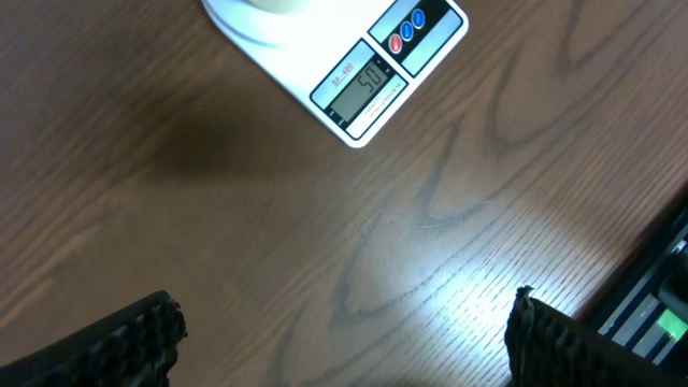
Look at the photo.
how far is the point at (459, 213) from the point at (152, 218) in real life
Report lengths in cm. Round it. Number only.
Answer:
27
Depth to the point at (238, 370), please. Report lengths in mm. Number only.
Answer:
303
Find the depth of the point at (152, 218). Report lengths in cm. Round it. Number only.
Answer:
30
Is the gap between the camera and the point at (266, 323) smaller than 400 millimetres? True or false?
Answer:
True
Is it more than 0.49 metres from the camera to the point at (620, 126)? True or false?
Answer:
False
